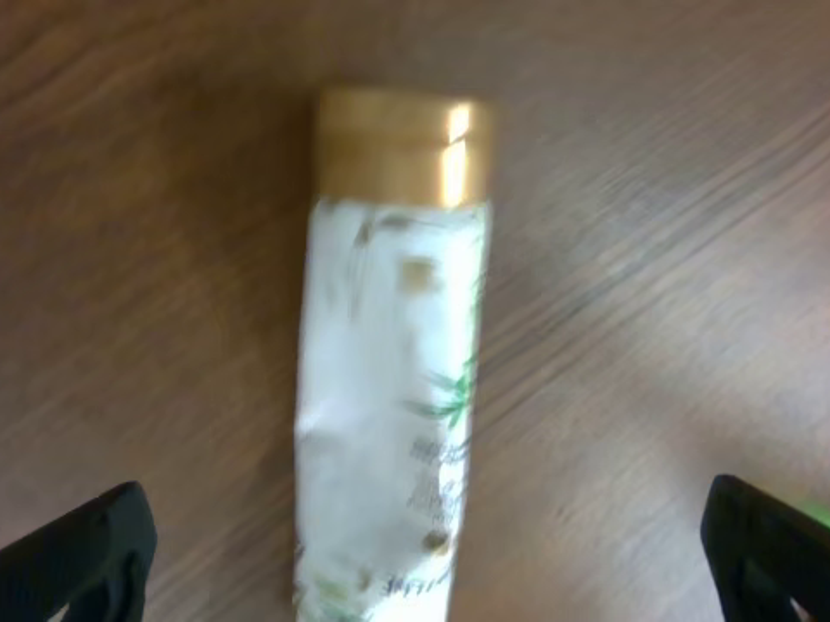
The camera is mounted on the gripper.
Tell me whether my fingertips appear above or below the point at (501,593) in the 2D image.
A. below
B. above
B
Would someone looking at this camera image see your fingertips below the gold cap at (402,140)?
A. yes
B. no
A
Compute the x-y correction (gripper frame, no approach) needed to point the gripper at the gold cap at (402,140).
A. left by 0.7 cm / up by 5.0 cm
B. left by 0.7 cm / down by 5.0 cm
A
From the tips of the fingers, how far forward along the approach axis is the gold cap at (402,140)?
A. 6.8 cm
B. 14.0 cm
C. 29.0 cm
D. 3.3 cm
A
